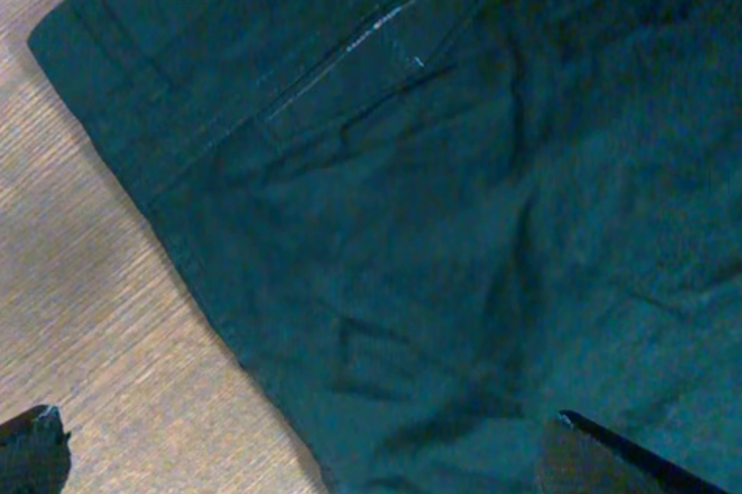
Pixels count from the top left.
You're trying to reach the black garment at column 479, row 204. Move left or right? right
